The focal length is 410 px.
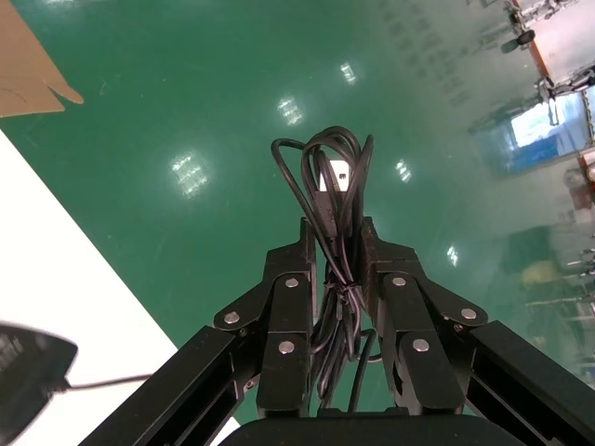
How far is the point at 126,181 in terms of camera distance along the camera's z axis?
1.800 ft

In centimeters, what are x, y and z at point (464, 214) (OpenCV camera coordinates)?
(59.4, -3.1, 141.6)

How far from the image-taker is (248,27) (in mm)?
833

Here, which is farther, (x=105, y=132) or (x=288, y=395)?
(x=105, y=132)

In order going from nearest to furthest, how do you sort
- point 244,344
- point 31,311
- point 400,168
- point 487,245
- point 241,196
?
point 244,344
point 31,311
point 241,196
point 400,168
point 487,245

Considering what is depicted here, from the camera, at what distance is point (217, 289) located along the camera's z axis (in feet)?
1.993

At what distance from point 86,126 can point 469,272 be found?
1198 millimetres

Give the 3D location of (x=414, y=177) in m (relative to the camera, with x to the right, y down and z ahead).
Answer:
(0.354, -0.139, 1.214)

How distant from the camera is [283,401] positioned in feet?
0.245

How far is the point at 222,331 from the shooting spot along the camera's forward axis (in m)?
0.095

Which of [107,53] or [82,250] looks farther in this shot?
[107,53]

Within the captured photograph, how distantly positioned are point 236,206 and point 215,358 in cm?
60.2

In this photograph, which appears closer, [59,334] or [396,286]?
[396,286]

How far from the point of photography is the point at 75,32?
57.4cm

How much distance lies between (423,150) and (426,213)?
0.738 ft

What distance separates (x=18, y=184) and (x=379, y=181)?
82.2 cm

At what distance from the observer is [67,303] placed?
421mm

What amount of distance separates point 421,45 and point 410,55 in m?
0.138

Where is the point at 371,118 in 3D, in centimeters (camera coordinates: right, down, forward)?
(20.3, -28.5, 110.3)

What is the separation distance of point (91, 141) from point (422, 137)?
1.054m

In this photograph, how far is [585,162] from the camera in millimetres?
3433

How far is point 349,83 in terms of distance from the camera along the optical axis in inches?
41.71

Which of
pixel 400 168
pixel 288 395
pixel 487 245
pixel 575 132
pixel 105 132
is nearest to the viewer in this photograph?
pixel 288 395
